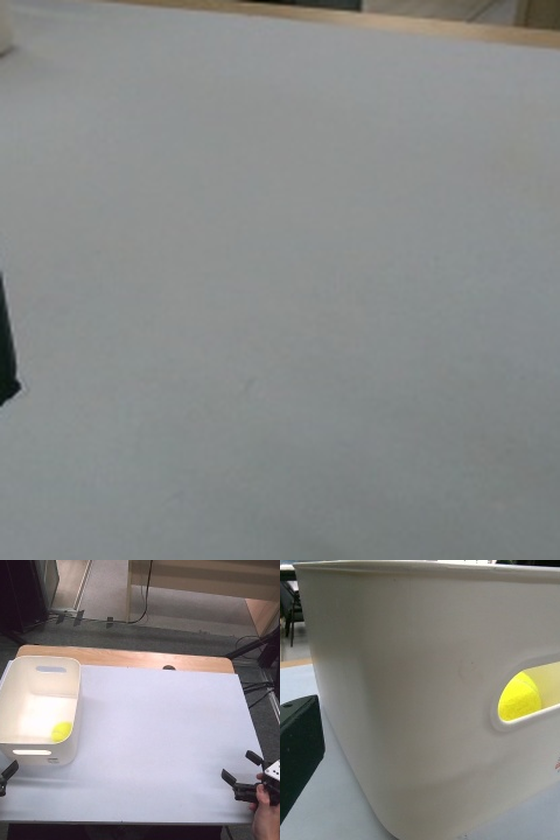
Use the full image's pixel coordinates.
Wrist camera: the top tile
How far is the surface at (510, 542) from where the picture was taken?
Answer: ~5.7 inches
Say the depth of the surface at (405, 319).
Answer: ~8.2 inches
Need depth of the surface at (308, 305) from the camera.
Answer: ~8.5 inches
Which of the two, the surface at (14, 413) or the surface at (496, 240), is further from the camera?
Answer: the surface at (496, 240)
